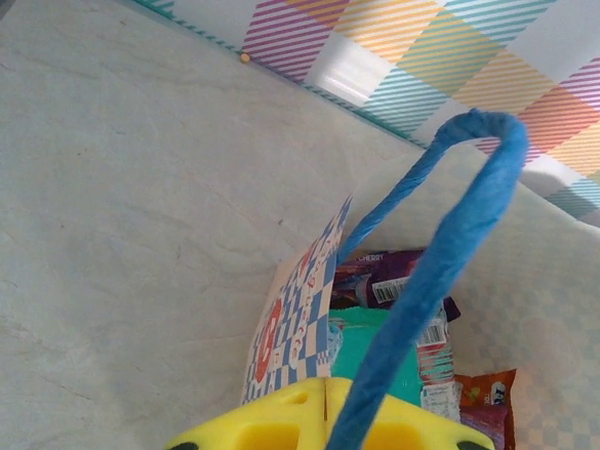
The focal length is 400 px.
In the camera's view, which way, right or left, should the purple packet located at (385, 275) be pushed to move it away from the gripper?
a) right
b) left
a)
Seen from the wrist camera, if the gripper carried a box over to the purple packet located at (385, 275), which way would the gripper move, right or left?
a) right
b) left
a)
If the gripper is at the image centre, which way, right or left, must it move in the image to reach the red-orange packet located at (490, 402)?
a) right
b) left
a)
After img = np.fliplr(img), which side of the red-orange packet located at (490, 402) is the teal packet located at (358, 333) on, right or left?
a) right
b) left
a)
